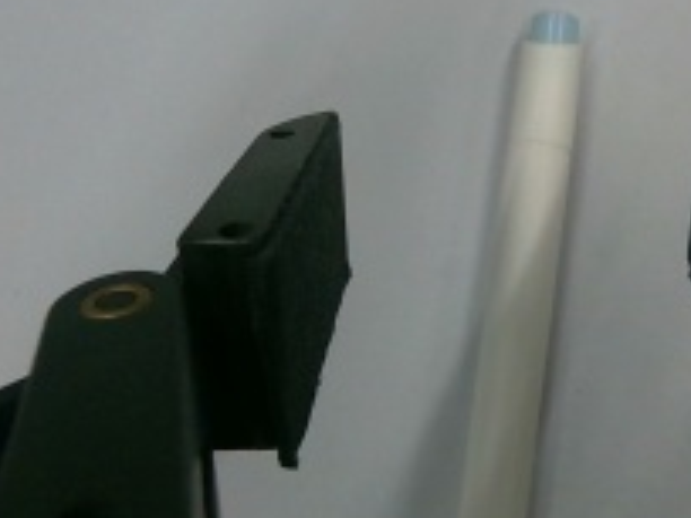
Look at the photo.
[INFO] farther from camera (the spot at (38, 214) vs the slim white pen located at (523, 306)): spot at (38, 214)
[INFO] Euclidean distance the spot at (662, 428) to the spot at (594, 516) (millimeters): 22
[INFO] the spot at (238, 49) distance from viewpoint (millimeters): 171
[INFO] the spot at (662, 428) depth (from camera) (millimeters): 138
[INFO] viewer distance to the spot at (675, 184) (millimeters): 142
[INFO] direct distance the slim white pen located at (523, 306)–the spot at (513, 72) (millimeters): 51
